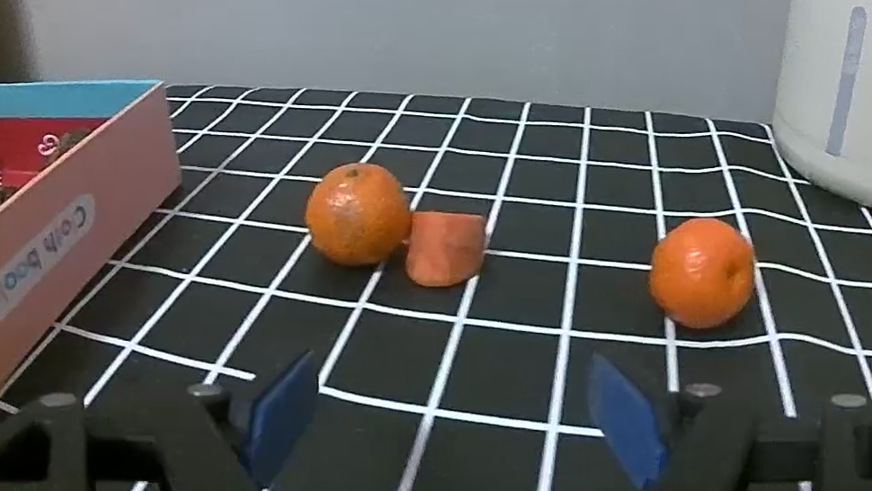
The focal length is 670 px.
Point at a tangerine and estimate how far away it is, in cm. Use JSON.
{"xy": [358, 214], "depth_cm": 25.4}
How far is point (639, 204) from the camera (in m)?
0.312
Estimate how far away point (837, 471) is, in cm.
6.4
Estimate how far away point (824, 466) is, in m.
0.066
